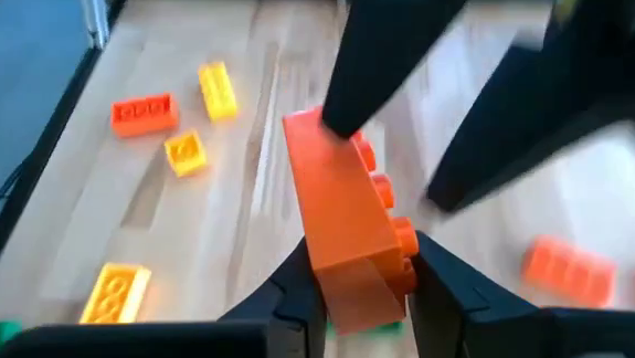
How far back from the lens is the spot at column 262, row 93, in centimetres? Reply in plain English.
In this image, the depth of the spot at column 262, row 93 is roughly 42.3 centimetres.
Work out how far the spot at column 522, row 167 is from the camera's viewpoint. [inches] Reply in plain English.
The spot at column 522, row 167 lies at roughly 3.5 inches from the camera.
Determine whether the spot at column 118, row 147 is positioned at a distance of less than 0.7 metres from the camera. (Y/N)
Y
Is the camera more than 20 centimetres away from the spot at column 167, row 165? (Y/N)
Y
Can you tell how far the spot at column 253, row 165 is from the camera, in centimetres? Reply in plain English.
Relative to the camera, the spot at column 253, row 165 sits at a depth of 37.6 centimetres.
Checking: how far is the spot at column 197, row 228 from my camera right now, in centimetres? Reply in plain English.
From where the picture was taken, the spot at column 197, row 228 is about 34.4 centimetres away.
